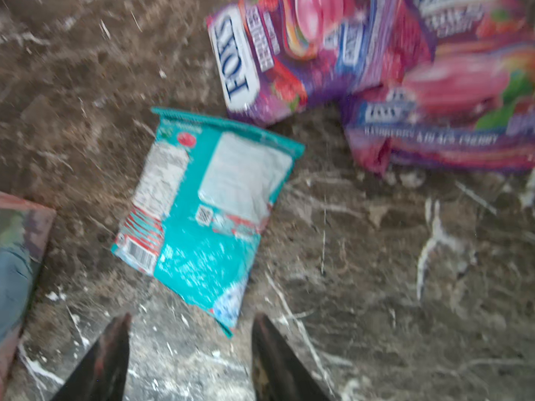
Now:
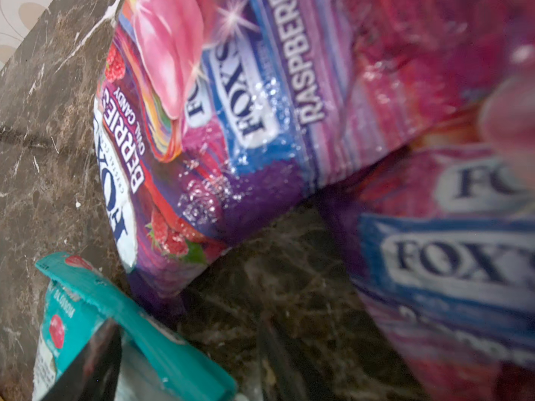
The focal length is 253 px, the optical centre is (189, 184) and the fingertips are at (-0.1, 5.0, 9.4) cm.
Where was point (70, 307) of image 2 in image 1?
[198, 128]
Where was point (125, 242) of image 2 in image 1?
[242, 94]
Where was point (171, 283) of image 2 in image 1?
[270, 117]
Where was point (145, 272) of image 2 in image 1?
[256, 110]
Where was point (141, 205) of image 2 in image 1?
[270, 76]
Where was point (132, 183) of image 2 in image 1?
[263, 65]
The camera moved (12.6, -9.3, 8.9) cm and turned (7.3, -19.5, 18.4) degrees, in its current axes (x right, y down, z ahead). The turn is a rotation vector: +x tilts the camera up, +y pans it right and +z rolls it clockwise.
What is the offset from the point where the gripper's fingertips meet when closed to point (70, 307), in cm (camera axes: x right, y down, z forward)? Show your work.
Same point in image 1: (198, 128)
Lens distortion: small
Without the rotation = (198, 128) rotated by (-7.3, 19.5, -18.4) degrees = (272, 144)
Disparity in x = 272 - 70 = 202 px
Pixels from centre = 272 - 189 = 83 px
Depth = (focal length * move right - pixels from centre * move ahead) / disparity = (253 * 12.6 - 83 * 8.9) / 202 = (3187.8 - 738.7) / 202 = 2449.1 / 202 = 12.1 cm
Right of the camera: about -5.7 cm
Down from the camera: about 5.5 cm
From the fingertips = (right, down, depth) - fingertips = (-5.7, 5.5, 12.1) - (-0.1, 5.0, 9.4) = (-5.6, 0.5, 2.7) cm
Would the fingertips close on that exact spot? no
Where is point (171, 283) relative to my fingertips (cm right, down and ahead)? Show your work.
Same point in image 1: (270, 117)
Lens distortion: small, but non-square pixels can throw off triangulation
Estimated depth: about 9.7 cm
Right of the camera: about -0.7 cm
Down from the camera: about 3.5 cm
From the fingertips = (right, down, depth) - fingertips = (-0.7, 3.5, 9.7) - (-0.1, 5.0, 9.4) = (-0.6, -1.5, 0.3) cm
Would the fingertips close on that exact spot? maybe
